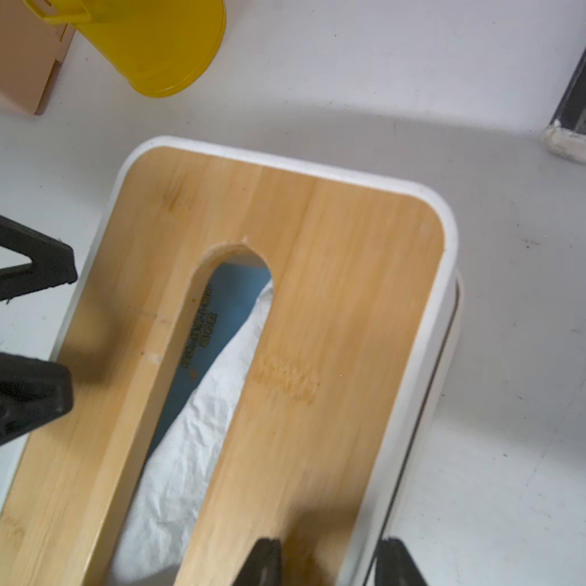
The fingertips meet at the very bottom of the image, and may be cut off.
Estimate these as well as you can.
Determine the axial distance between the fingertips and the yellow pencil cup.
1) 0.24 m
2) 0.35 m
1
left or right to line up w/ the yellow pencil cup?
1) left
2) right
1
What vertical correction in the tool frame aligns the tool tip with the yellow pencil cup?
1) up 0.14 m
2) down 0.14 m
1
